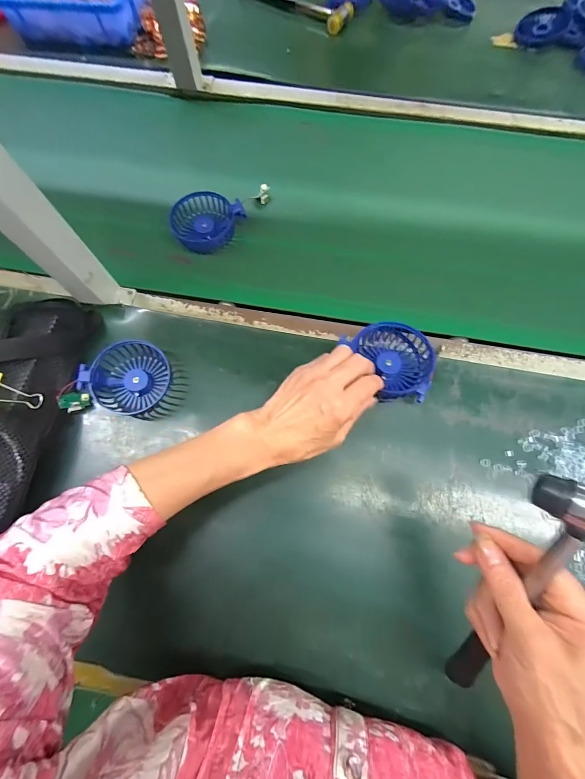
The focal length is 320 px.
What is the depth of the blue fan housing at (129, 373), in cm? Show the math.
Endpoints: (76, 379), (171, 379)
Physical span ~ 11.4 cm
Span in pixels = 171 - 76 = 95 px
Distance = focal length * physical span / span in pixels = 320 * 11.4 / 95 = 38.4 cm
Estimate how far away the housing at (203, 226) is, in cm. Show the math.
Endpoints: (169, 218), (246, 218)
Physical span ~ 11.0 cm
Span in pixels = 246 - 169 = 77 px
Distance = focal length * physical span / span in pixels = 320 * 11.0 / 77 = 45.7 cm
